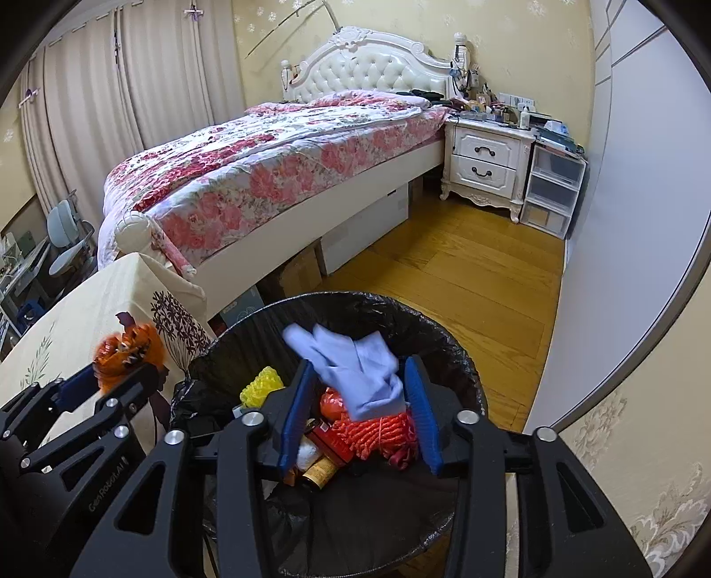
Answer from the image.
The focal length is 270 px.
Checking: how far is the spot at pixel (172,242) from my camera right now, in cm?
50.3 centimetres
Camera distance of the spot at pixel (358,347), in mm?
119 millimetres
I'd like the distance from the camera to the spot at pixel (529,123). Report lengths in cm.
114.8 centimetres
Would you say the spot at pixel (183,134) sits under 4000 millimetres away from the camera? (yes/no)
yes
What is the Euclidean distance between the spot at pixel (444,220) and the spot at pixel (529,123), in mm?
872 millimetres
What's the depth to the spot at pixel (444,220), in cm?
145.0 centimetres
